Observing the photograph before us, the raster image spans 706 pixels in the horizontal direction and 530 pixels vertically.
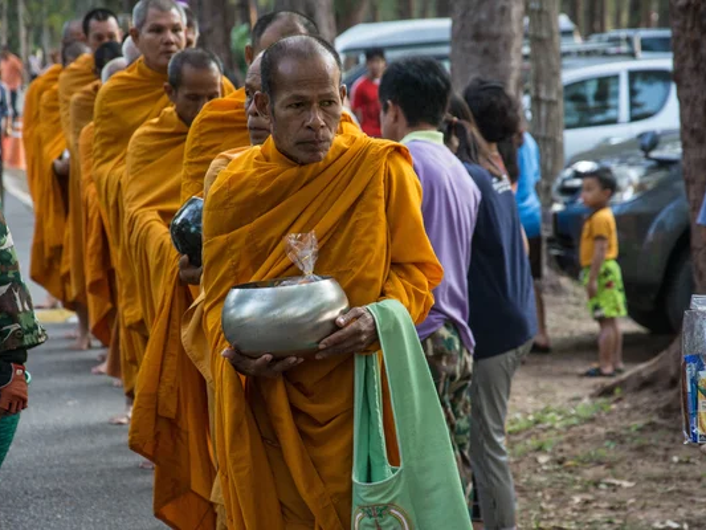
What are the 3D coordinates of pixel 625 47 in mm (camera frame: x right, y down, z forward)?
(3756, -2999, 28839)

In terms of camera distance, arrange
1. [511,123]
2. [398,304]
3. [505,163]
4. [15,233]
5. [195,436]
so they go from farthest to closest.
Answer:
[15,233] → [505,163] → [511,123] → [195,436] → [398,304]

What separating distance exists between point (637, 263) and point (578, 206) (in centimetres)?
170

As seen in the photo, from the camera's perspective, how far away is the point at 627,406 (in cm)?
1121

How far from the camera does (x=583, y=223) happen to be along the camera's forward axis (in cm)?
1564

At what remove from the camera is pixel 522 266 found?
322 inches

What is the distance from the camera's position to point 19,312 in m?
6.18

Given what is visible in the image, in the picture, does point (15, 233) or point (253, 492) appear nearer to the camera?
point (253, 492)

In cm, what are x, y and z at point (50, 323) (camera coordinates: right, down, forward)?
(-237, 46, 1645)

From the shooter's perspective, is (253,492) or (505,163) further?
(505,163)

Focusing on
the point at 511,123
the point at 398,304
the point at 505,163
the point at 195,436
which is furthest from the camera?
the point at 505,163

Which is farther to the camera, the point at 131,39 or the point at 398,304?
the point at 131,39

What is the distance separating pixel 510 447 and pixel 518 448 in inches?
5.0

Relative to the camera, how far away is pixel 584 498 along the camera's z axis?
947 centimetres

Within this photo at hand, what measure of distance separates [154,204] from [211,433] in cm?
223

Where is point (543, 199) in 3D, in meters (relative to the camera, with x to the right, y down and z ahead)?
(1.68, -0.58, 18.40)

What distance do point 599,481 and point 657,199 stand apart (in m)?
4.98

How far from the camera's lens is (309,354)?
5.51 meters

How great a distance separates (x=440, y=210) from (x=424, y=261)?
4.17 ft

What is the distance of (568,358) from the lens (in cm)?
1473

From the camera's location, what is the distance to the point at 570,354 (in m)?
14.9

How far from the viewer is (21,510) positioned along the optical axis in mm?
9253

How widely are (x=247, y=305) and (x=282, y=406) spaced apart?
38 centimetres
